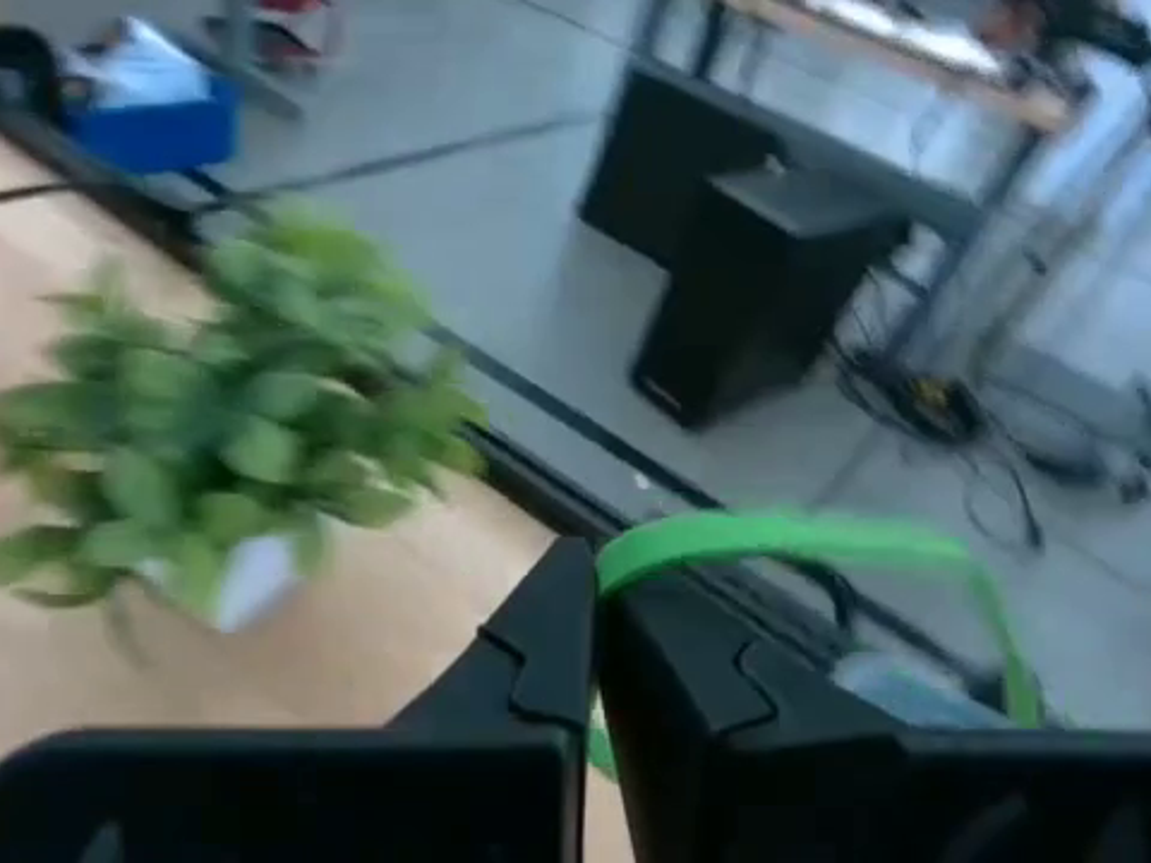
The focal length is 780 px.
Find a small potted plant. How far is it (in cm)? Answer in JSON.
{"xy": [229, 430], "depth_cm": 21.3}
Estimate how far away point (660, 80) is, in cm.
229.3
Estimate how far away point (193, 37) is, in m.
2.84
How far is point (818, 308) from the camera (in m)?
1.95
